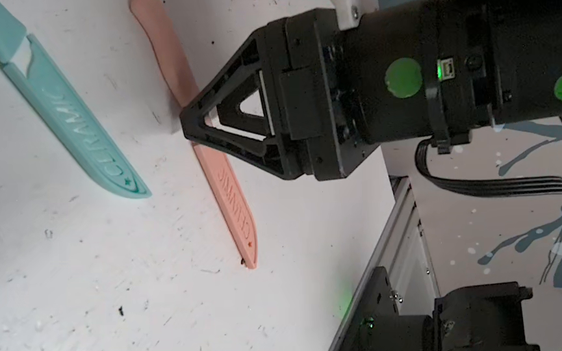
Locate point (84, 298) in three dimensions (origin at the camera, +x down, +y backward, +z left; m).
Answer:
(0.052, -0.187, 0.088)

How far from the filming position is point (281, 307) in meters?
0.325

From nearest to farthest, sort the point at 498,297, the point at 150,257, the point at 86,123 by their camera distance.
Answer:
the point at 86,123 < the point at 150,257 < the point at 498,297

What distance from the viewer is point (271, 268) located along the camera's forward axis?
321mm

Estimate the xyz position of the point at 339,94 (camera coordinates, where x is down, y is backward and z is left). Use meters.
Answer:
(-0.032, -0.192, -0.024)

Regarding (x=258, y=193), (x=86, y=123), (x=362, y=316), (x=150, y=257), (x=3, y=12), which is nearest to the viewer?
(x=3, y=12)

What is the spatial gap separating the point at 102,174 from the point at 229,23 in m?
0.168

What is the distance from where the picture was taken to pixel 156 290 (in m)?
0.224

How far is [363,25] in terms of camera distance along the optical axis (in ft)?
0.646

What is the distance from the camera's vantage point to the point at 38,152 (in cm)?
18.1

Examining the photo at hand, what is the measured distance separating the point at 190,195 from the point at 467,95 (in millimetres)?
157

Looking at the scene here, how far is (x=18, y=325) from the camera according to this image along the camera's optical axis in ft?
0.526

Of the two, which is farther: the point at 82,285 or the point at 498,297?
the point at 498,297

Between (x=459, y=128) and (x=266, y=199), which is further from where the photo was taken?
(x=266, y=199)

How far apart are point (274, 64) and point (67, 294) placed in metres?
0.129

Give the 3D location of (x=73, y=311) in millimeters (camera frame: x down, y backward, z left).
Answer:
(56, -181, 91)

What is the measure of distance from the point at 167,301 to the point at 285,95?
12.1 cm

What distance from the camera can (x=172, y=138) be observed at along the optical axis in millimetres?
254

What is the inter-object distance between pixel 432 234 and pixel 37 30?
650mm

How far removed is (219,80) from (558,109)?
138mm

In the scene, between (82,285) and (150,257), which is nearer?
(82,285)

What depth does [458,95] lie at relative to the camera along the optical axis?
17.4 centimetres

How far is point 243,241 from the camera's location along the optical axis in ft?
0.953
